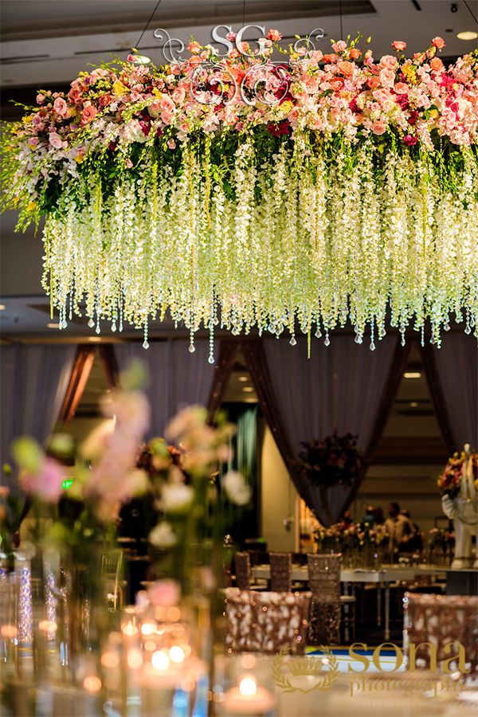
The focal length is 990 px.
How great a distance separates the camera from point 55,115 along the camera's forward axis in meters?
4.26

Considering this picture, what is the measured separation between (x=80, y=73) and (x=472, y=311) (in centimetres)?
241

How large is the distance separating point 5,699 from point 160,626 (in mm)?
545

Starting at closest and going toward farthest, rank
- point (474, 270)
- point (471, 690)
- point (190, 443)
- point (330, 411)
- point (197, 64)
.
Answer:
point (190, 443), point (471, 690), point (197, 64), point (474, 270), point (330, 411)

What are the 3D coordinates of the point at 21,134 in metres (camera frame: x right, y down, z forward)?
(-0.95, -0.98, 4.30)

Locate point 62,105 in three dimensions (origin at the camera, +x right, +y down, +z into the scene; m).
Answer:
(-0.75, -1.07, 4.18)

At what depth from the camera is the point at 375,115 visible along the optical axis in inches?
162

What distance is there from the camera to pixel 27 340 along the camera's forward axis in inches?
478

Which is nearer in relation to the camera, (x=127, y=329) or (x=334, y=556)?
(x=334, y=556)

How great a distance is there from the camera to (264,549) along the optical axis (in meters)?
13.8

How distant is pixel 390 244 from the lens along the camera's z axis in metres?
4.68

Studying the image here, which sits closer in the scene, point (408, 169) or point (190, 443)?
point (190, 443)

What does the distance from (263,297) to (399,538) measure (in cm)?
813

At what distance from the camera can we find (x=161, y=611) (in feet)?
8.19

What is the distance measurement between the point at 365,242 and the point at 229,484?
2785 mm

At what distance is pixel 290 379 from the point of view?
11.6 metres

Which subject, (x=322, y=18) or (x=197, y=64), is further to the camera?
(x=322, y=18)

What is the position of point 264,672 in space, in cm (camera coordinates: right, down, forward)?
(8, 99, 312)

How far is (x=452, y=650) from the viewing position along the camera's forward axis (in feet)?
13.7

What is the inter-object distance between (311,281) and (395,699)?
2575 mm

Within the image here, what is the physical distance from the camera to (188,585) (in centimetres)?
215

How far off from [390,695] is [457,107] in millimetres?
2373

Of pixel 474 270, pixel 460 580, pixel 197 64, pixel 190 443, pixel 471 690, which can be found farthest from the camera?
pixel 460 580
